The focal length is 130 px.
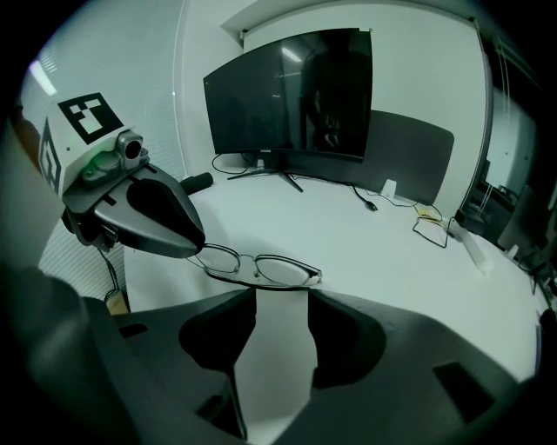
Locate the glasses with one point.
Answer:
(260, 268)

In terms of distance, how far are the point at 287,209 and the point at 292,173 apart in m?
0.304

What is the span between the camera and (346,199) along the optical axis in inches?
13.76

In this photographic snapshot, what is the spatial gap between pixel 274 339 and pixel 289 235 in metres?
0.157

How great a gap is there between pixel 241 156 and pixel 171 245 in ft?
2.189

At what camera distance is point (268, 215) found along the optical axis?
0.291 metres

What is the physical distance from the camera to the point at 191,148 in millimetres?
624

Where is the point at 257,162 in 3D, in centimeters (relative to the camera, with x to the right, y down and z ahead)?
(-11.3, -30.9, 61.6)

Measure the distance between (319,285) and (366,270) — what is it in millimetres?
75

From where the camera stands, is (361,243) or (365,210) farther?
(365,210)

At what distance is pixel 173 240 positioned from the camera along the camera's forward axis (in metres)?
0.099

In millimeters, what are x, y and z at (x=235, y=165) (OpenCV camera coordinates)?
(-258, -340, 707)

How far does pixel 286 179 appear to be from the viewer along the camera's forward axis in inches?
19.12

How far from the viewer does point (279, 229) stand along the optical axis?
248 millimetres

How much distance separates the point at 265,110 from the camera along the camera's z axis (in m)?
0.350

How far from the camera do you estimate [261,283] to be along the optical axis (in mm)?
158

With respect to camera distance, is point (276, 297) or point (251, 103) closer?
point (276, 297)

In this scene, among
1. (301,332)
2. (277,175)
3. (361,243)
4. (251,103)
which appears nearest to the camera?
(301,332)
